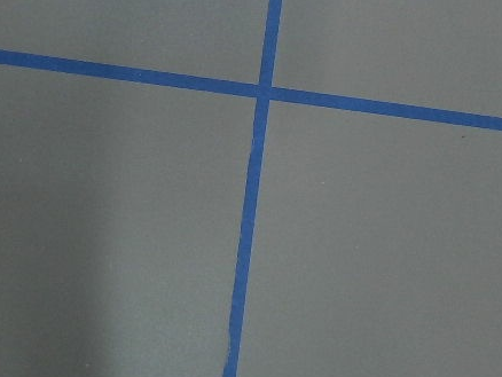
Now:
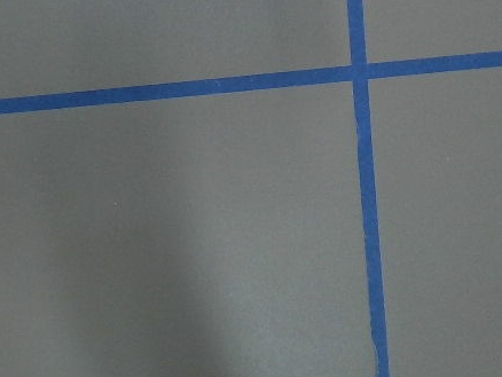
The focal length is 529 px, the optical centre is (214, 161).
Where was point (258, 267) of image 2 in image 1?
[140, 245]
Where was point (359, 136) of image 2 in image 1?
[252, 147]
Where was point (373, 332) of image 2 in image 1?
[230, 324]
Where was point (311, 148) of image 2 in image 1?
[209, 148]
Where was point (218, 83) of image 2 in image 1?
[140, 73]
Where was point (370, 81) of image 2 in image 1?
[271, 102]
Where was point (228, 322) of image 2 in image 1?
[102, 291]
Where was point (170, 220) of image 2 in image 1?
[69, 186]
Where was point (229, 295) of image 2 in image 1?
[109, 265]
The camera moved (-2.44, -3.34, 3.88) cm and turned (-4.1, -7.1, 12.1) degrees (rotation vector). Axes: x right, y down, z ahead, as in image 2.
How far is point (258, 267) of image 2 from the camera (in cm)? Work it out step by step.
Same point in image 1: (140, 245)
Lens distortion: small
With the camera's turn undone = (140, 245) rotated by (4.1, 7.1, -12.1) degrees = (221, 213)
Parallax in y = 213 - 267 = -54 px
Pixels from centre = 213 - 161 = 52 px
Depth = (focal length * move down - pixels from centre * move ahead) / parallax = (529 * (-3.34) - 52 * 3.88) / (-54) = (-1766.86 - 201.76) / (-54) = -1968.62 / (-54) = 36.5 cm
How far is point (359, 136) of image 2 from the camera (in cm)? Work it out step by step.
Same point in image 1: (252, 147)
Lens distortion: small
With the camera's turn undone = (252, 147) rotated by (4.1, 7.1, -12.1) degrees = (311, 94)
Parallax in x = 311 - 359 = -48 px
Pixels from centre = 311 - 214 = 97 px
Depth = (focal length * move right - pixels from centre * move ahead) / parallax = (529 * (-2.44) - 97 * 3.88) / (-48) = (-1290.76 - 376.36) / (-48) = -1667.12 / (-48) = 34.7 cm
